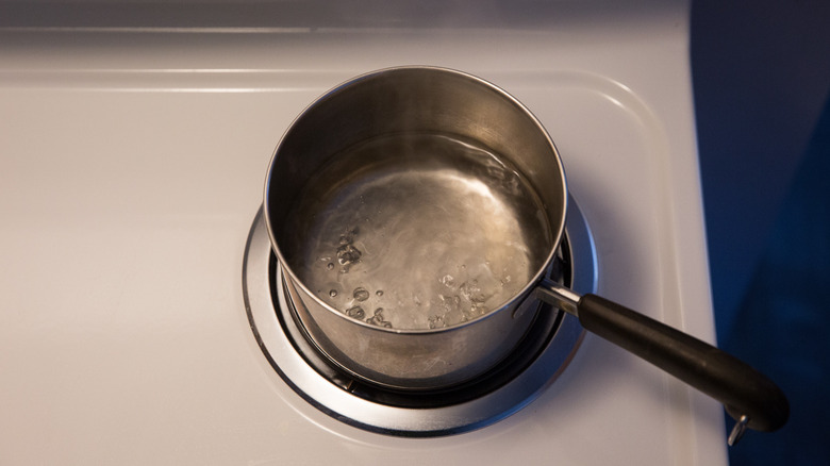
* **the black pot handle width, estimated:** 2.2 centimetres
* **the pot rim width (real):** 16.0 centimetres
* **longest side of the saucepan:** 36.4 centimetres
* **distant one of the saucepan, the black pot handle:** the saucepan
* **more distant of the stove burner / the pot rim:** the stove burner
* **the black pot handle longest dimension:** 14.0 centimetres
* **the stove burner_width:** 18.4 centimetres
